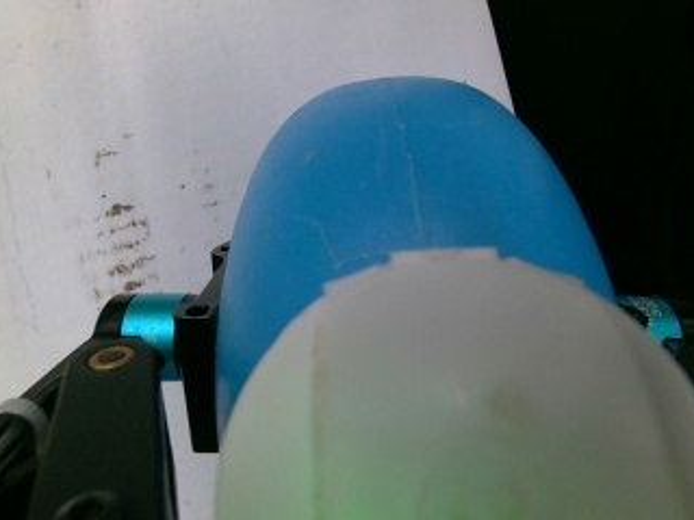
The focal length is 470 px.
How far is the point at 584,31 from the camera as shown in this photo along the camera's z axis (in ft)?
0.950

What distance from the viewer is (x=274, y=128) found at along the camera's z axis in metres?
0.277

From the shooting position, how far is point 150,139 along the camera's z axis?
27.7 cm

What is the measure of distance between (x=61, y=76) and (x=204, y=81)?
0.086 m

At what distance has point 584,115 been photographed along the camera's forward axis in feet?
0.980

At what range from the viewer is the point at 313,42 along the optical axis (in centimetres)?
27.9

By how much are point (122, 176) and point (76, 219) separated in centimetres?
3.7

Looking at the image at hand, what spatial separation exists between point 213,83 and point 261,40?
38 millimetres

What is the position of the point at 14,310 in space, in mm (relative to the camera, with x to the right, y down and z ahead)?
(-194, 30, 273)

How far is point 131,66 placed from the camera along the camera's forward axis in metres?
0.279

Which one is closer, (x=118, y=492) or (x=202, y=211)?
(x=118, y=492)

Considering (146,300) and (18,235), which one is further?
(18,235)

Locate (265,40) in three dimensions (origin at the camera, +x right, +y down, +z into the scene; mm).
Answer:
(-48, -131, 279)

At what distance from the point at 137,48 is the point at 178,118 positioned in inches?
1.95

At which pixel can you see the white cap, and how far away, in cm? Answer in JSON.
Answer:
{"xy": [473, 391], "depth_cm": 6.1}

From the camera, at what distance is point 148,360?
85mm

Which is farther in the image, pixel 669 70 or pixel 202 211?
pixel 669 70

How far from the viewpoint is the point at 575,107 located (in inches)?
11.66
